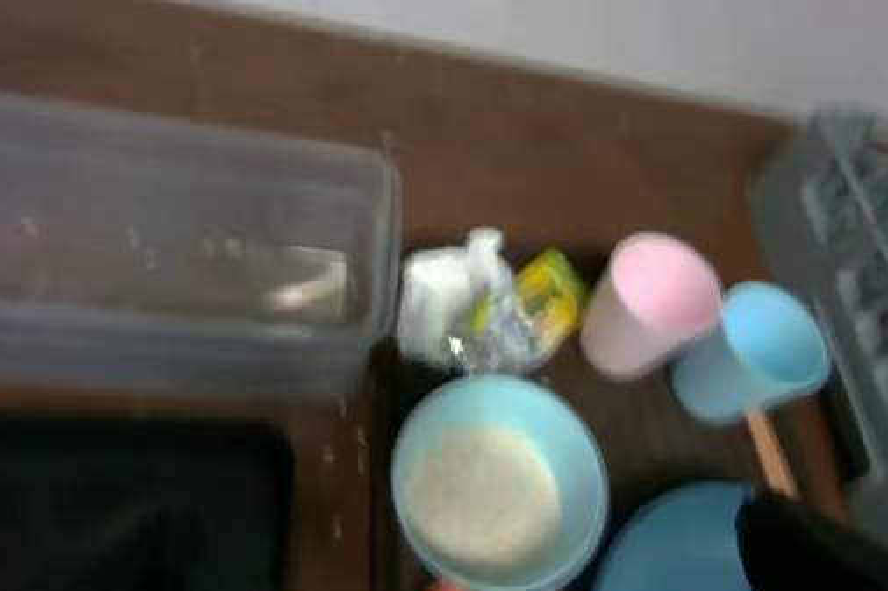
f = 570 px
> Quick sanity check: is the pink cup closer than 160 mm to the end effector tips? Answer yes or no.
no
